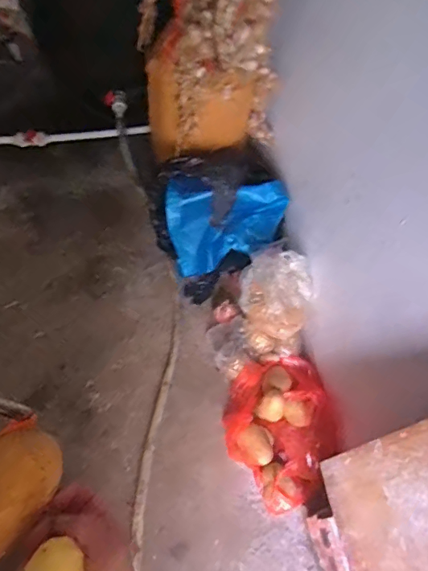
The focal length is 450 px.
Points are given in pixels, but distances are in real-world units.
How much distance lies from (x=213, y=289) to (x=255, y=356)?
0.803 feet

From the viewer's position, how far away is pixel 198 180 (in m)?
1.271

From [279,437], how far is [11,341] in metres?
0.825

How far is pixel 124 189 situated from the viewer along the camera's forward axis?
5.114 feet

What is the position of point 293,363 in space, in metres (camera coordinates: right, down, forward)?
(0.227, 0.223, 1.293)

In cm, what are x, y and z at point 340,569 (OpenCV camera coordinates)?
(27.3, 61.2, 96.9)

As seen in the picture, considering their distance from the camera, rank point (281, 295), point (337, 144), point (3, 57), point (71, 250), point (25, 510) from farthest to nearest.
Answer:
point (3, 57) → point (71, 250) → point (281, 295) → point (337, 144) → point (25, 510)

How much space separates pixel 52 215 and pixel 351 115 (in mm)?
980

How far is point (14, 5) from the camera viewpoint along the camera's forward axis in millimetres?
1500

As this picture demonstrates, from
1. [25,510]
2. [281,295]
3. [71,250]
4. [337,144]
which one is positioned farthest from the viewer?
[71,250]

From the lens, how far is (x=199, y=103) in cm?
115.7

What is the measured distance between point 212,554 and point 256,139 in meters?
1.168

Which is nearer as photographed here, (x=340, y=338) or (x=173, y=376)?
(x=340, y=338)

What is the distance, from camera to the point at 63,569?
32.4cm

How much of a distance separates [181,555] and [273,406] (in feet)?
1.410

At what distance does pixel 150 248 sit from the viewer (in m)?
1.436

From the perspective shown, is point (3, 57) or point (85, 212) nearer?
point (85, 212)

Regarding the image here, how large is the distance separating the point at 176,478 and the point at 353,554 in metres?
0.471

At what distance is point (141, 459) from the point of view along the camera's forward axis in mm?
1165

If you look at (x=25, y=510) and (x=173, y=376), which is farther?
(x=173, y=376)

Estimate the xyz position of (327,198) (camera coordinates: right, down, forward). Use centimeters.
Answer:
(28.6, -22.1, 114.1)

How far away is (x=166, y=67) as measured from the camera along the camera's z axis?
117.0cm

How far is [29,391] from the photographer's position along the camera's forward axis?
1226 mm
